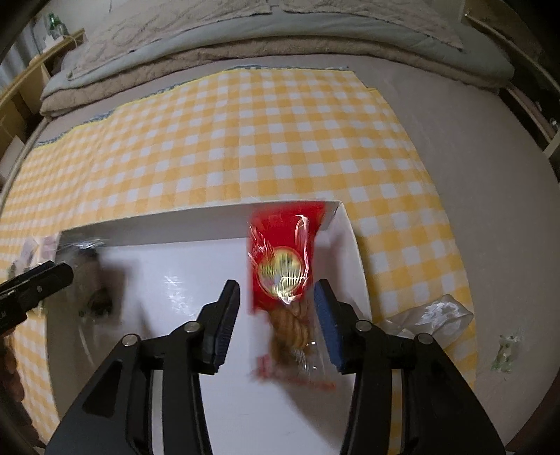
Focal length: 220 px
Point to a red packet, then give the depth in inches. (283,276), 5.2 in
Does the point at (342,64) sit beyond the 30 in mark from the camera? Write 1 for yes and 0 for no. 0
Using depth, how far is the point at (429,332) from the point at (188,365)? 7.7 in
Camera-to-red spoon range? no red spoon in this image
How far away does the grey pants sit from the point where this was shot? can't see any grey pants
